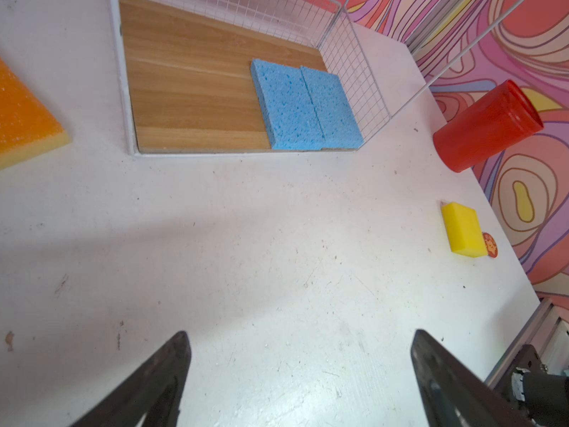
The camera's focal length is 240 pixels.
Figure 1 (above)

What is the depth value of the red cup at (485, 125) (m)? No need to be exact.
0.43 metres

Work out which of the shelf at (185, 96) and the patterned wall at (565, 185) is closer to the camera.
the shelf

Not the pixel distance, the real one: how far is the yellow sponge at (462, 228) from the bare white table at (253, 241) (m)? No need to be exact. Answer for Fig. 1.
0.37 metres

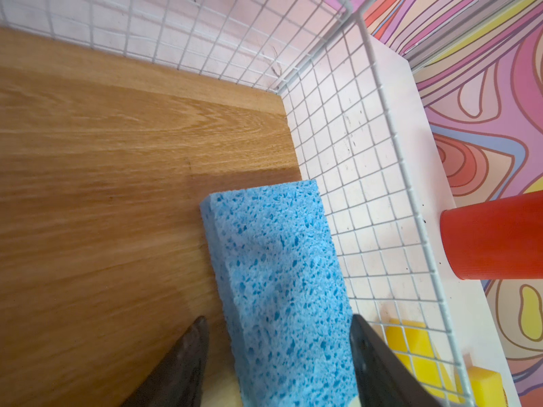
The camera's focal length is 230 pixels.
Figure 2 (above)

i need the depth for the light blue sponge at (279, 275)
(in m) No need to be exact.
0.12 metres

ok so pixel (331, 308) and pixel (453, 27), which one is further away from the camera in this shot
pixel (453, 27)

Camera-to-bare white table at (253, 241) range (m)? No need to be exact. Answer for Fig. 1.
0.25 metres

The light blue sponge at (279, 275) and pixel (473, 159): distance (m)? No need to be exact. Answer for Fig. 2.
0.53 metres

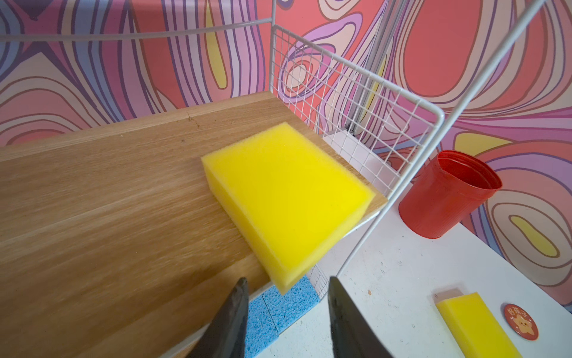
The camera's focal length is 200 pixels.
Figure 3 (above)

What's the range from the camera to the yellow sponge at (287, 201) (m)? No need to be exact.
0.11 metres

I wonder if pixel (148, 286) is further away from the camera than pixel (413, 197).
no

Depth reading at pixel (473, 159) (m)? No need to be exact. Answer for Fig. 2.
0.44 metres

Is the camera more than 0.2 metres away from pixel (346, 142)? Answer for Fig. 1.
yes

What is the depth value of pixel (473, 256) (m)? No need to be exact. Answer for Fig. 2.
0.31 metres

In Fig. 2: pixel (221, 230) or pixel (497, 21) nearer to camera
pixel (221, 230)

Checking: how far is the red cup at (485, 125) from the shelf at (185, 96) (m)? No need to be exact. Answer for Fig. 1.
0.53 metres

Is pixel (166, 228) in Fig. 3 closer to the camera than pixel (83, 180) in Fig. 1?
yes

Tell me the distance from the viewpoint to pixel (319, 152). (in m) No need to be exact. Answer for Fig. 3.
0.14 metres

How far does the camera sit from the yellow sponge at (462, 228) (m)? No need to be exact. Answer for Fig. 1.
0.40 metres

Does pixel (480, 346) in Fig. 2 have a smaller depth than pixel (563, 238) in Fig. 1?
yes

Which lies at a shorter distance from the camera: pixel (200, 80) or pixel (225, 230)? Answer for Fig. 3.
pixel (225, 230)

